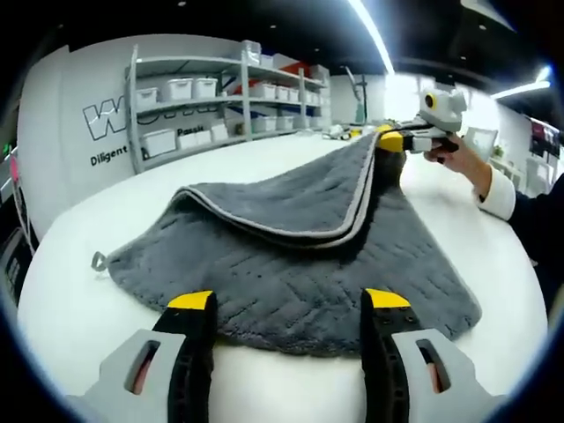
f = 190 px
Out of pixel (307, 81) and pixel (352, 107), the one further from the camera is pixel (352, 107).
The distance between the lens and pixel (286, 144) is 2.8 ft.
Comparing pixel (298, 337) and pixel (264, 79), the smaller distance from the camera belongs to pixel (298, 337).
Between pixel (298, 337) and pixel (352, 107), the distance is 20.4 ft.
